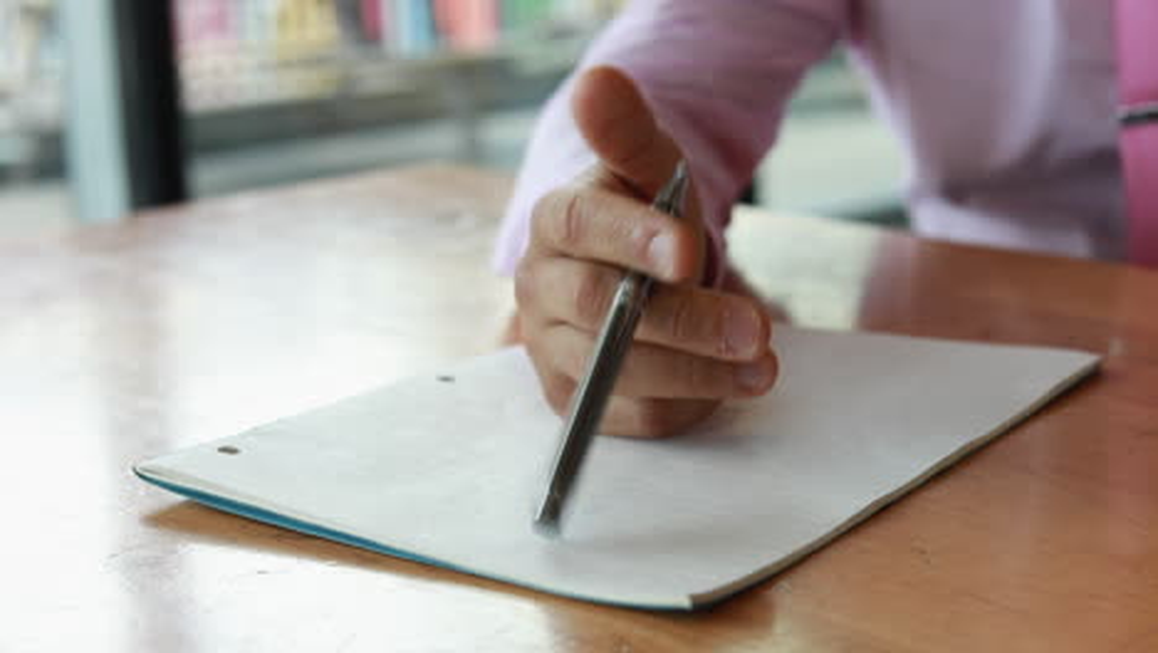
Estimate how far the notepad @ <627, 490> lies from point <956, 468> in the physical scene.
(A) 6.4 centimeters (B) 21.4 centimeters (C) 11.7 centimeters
C

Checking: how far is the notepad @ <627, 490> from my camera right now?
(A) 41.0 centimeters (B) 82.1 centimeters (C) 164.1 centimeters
B

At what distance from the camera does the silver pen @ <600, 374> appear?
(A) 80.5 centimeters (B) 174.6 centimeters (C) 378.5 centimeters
A

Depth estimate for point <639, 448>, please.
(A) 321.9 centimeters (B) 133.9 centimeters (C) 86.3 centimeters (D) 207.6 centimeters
C

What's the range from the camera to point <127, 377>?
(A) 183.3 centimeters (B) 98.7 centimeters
B

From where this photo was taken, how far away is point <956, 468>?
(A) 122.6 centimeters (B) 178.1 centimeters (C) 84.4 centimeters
C

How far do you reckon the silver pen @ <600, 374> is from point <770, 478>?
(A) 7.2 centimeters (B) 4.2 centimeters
A

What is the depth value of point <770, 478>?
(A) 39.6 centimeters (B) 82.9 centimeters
B

